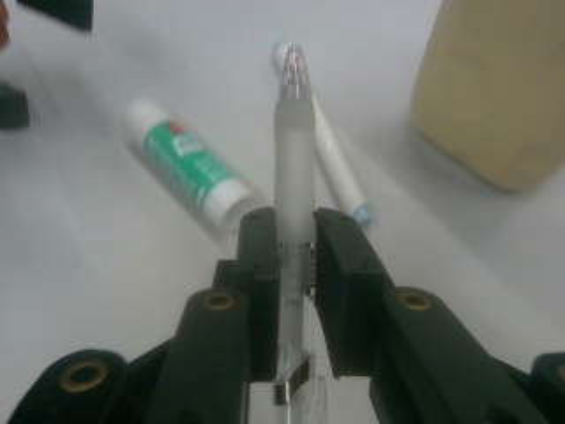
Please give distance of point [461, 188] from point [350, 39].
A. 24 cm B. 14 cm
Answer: B. 14 cm
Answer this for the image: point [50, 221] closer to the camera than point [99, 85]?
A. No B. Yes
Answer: B. Yes
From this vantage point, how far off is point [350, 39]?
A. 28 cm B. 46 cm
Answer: A. 28 cm
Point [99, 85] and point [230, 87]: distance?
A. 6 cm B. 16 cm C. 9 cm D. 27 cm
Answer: C. 9 cm
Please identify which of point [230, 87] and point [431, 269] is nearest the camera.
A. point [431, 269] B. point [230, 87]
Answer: A. point [431, 269]
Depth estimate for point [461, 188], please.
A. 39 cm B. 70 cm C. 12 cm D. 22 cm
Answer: D. 22 cm
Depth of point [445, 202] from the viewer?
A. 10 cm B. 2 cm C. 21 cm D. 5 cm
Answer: C. 21 cm
